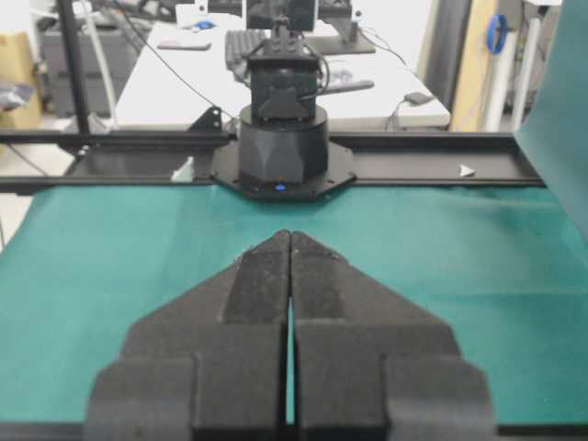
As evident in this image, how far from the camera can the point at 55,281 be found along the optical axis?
62.2 centimetres

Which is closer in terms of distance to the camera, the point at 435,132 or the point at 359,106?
the point at 435,132

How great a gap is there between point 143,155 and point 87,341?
40.5 cm

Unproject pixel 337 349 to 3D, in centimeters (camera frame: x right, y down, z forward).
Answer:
(0.7, 1.8, 8.8)

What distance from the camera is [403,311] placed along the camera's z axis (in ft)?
0.33

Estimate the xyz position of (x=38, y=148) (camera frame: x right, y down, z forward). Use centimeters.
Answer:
(-39.1, -12.5, 92.5)

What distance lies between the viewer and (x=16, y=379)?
0.50 meters

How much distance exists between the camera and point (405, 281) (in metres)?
0.64

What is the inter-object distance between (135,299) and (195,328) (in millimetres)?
528

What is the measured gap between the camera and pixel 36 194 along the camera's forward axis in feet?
2.59

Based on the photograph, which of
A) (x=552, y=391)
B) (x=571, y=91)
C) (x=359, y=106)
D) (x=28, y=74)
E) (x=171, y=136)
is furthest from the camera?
(x=28, y=74)

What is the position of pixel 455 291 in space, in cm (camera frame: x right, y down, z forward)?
(17.2, 6.5, 62.5)

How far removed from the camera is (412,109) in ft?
3.58

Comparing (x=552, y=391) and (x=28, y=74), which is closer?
(x=552, y=391)

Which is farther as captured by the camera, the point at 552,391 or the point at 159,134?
the point at 159,134

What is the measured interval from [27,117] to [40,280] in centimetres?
261.7

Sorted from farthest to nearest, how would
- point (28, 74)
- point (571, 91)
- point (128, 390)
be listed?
point (28, 74)
point (571, 91)
point (128, 390)

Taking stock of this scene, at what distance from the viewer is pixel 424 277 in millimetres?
645

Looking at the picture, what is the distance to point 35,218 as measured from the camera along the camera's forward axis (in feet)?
2.40

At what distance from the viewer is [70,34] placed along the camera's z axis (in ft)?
2.79

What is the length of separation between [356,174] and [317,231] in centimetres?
13.0

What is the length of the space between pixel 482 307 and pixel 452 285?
0.141 ft

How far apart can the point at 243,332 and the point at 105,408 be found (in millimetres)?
24
